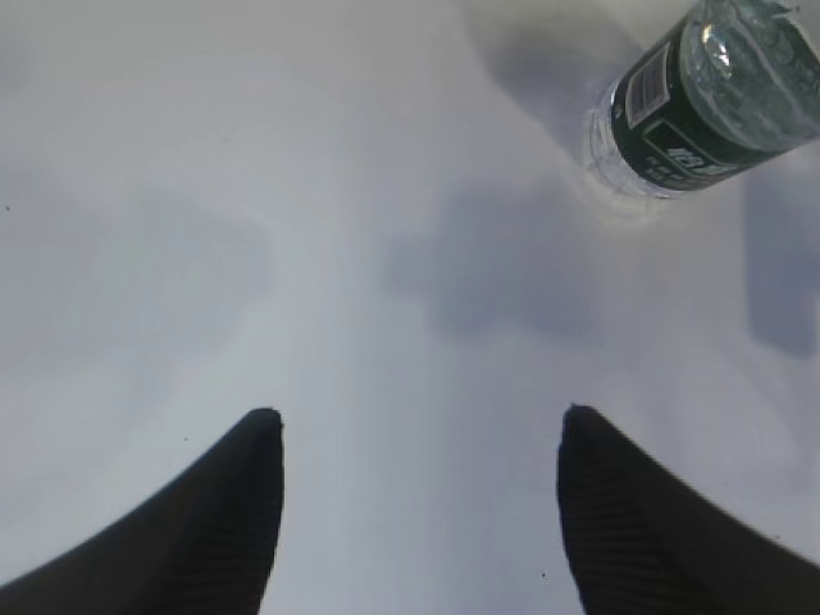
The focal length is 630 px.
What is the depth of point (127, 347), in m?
0.26
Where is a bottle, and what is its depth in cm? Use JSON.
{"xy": [721, 96], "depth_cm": 19.7}
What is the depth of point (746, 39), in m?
0.18
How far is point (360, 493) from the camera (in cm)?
26.2
